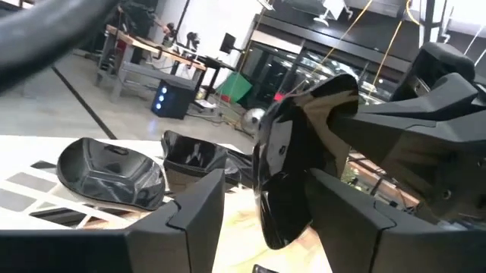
Is the glossy black mini plate at pixel <304, 136> on the gripper's line, within 3.6 cm? Write 1 for yes and 0 for no. 1
Going 3.8 cm along the direction the fingers point: short of the glossy black mini plate at pixel <304, 136> still? Write 1 for yes and 0 for no. 0
